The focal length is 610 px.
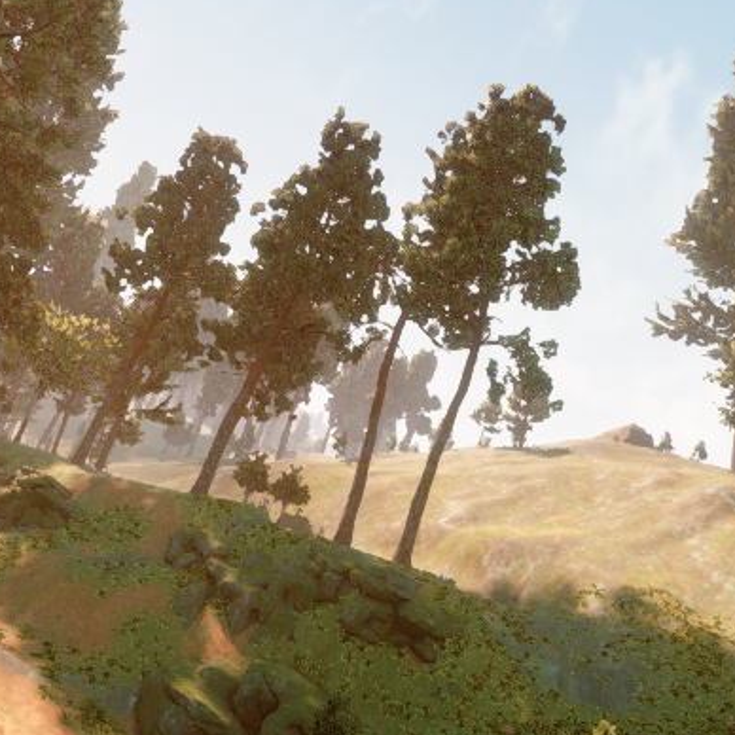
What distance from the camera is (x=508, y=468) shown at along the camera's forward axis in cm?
6076

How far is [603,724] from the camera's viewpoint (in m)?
8.77

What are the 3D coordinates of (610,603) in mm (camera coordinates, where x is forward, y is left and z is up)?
(33728, -13204, -12548)

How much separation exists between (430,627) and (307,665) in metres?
5.68

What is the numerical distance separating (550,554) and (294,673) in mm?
19592

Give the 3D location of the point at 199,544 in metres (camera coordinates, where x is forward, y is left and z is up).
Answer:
(33.42, 8.81, -9.18)

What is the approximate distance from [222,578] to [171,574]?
2597 mm

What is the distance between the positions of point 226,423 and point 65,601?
14874 millimetres

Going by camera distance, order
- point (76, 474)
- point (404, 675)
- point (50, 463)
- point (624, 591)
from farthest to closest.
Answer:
1. point (50, 463)
2. point (76, 474)
3. point (624, 591)
4. point (404, 675)

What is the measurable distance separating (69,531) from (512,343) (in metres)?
28.7

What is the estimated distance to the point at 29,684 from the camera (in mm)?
23424

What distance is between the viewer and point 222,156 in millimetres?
52132

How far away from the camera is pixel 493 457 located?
6851cm

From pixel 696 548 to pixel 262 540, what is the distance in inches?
1072

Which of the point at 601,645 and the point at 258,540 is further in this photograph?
the point at 258,540

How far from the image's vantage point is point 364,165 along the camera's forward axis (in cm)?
4403

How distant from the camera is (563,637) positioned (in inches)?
1250

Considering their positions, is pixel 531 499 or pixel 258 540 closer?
pixel 258 540

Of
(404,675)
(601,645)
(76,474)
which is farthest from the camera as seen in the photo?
(76,474)

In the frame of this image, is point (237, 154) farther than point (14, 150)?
Yes

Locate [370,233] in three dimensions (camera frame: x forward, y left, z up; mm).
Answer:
(44917, -273, 10213)

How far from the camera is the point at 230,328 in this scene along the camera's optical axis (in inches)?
1927

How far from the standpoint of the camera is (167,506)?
36.1 meters
